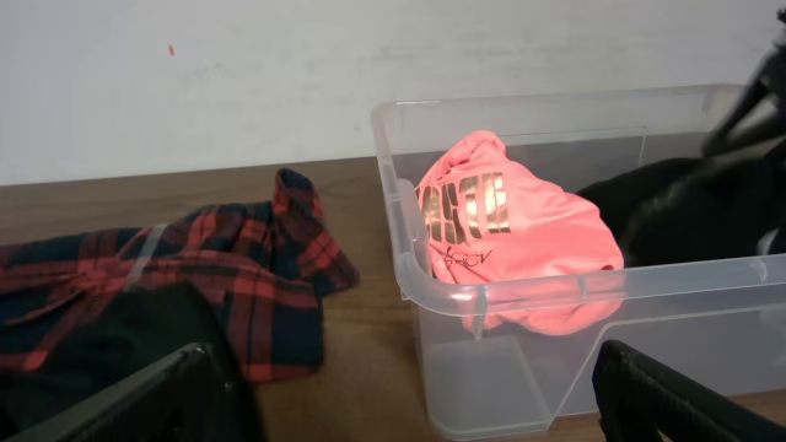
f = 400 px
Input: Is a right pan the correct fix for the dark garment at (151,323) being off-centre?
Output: no
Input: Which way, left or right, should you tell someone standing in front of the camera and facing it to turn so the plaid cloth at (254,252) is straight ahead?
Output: right
